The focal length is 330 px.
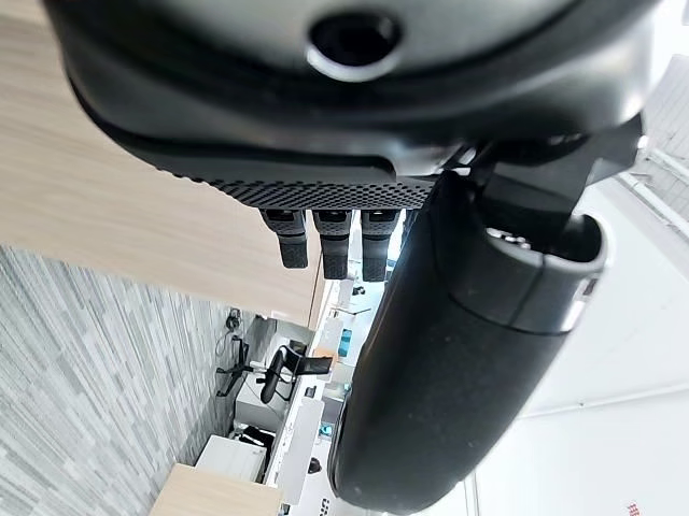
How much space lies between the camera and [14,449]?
100.5cm

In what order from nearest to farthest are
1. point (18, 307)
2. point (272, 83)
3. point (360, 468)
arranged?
point (272, 83)
point (360, 468)
point (18, 307)

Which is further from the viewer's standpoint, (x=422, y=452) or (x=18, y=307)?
(x=18, y=307)

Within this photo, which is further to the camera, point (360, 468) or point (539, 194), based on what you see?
point (360, 468)

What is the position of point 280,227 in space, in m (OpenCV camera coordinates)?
(-0.037, -0.020, 0.150)

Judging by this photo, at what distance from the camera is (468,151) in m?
0.055

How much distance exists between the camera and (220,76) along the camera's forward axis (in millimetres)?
47

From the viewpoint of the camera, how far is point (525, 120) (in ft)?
0.156

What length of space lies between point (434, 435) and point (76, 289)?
143.4cm

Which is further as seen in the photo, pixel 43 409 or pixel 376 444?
pixel 43 409

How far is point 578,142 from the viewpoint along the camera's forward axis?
0.050 metres

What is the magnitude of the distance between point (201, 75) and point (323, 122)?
1.8 cm

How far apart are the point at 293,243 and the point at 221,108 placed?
0.128 metres

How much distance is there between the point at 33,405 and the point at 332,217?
1477mm

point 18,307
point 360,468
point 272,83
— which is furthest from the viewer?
point 18,307

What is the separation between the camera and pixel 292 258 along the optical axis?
0.192 meters

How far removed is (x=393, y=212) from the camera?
12.5cm

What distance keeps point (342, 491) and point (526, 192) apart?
0.260 feet

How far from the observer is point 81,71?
47 mm

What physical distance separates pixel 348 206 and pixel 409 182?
0.032m

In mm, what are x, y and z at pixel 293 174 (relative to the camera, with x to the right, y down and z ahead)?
(-13, -19, 64)

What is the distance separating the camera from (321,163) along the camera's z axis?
0.197ft

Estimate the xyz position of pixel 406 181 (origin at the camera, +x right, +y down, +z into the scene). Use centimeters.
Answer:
(1.1, -2.1, 7.7)
